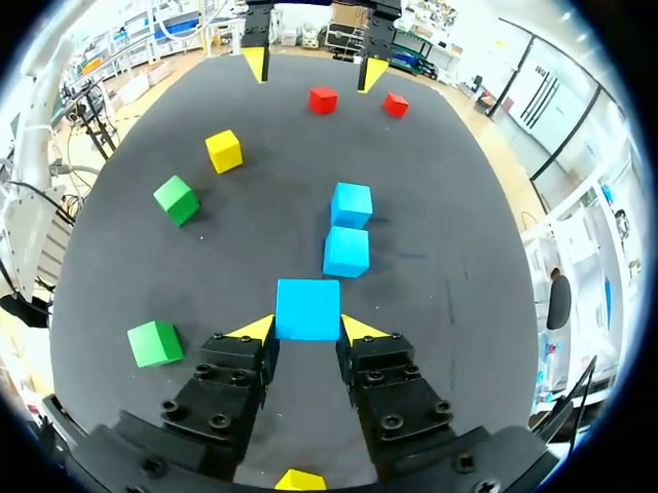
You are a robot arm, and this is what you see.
**Question:** After img = np.fliplr(img), which side of the red cube near column 323, row 98 is the green cube near column 154, row 339 on, left or right?
**Answer:** Right.

**Question:** To increase the gap between the red cube near column 323, row 98 and the yellow cube near column 222, row 146 by moving only the red cube near column 323, row 98, do I sweep it right or left in the image?
**Answer:** Right.

**Question:** A caption banner slides in from one edge of the photo. From which edge, top or bottom, must it come to cover the blue cube near column 306, row 315 before the red cube near column 323, row 98?
**Answer:** Bottom.

**Question:** With the camera turned upside down around its lens axis, which side of the blue cube near column 306, row 315 would the green cube near column 154, row 339 be on, left or right?
**Answer:** Right.

